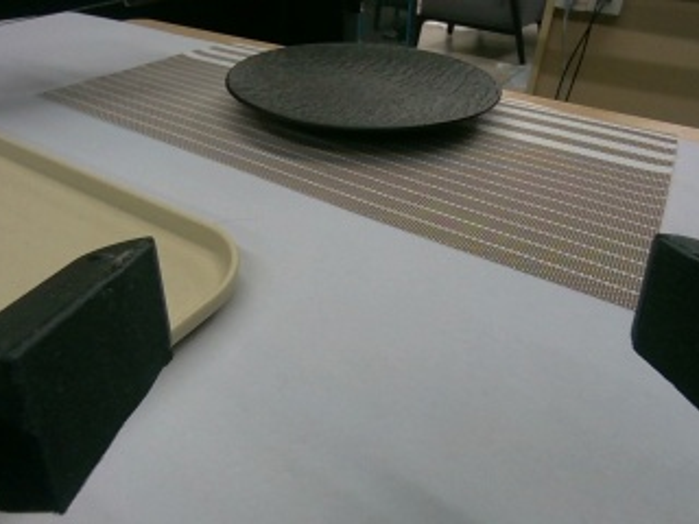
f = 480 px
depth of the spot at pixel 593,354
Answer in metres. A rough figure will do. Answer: 0.18 meters
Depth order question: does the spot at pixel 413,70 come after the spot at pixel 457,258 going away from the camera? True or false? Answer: true
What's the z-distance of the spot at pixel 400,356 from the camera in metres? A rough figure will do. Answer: 0.18 meters
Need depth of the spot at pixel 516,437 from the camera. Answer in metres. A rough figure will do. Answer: 0.15 meters
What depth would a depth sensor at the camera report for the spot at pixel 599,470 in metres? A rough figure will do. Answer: 0.14 meters
